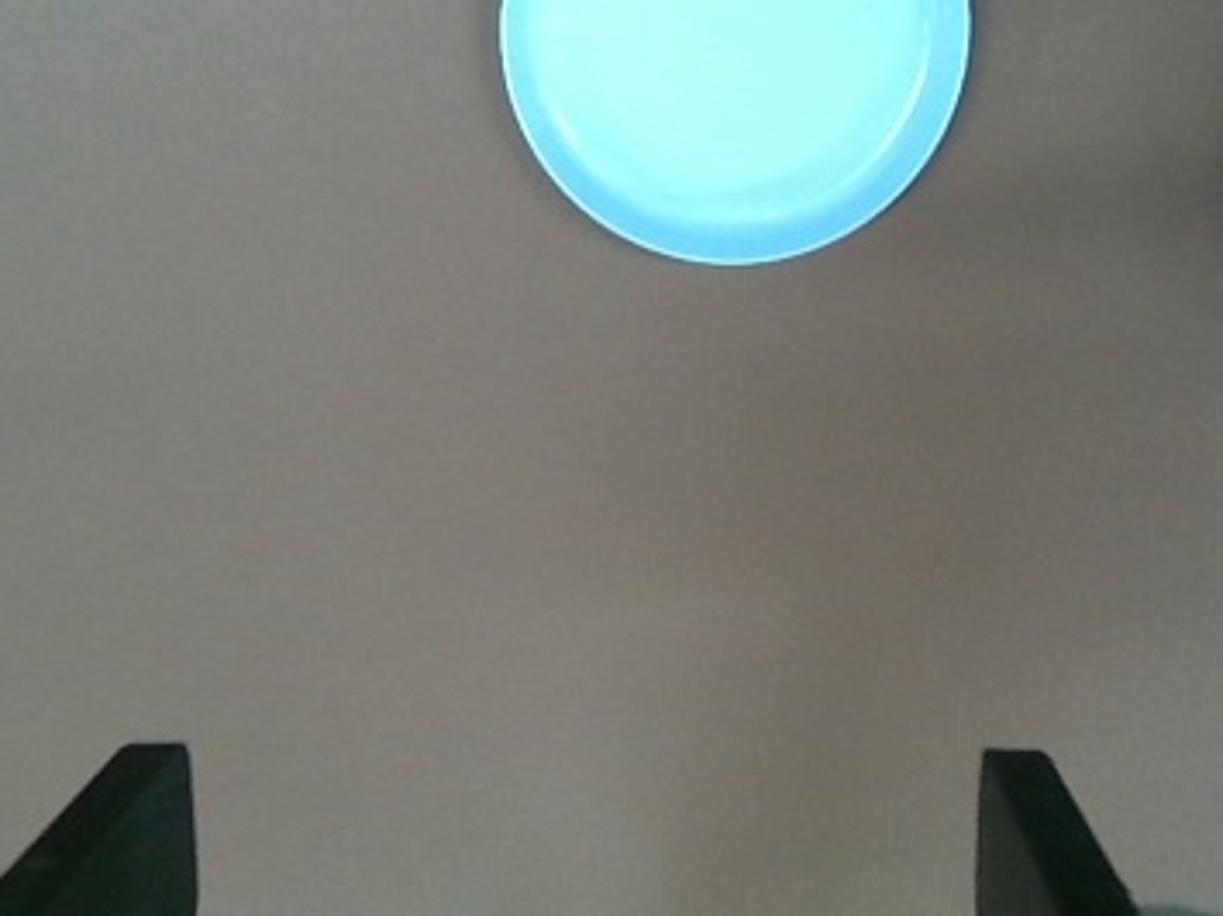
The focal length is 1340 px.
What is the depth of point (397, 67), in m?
0.55
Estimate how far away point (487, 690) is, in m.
0.65
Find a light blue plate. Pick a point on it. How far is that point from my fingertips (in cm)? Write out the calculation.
Where the fingertips would meet: at (585, 825), depth ≈ 16.4 cm
Light blue plate: at (738, 12), depth ≈ 53.8 cm
Ahead = object depth − fingertip depth = 53.8 − 16.4 = 37.4 cm
Right of the fingertips ≈ 3.9 cm
Down from the fingertips ≈ -18.7 cm
Total distance = √(ahead² + right² + down²) = √(37.4² + 3.9² + (-18.7)²) = 42.0 cm
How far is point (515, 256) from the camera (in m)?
0.58
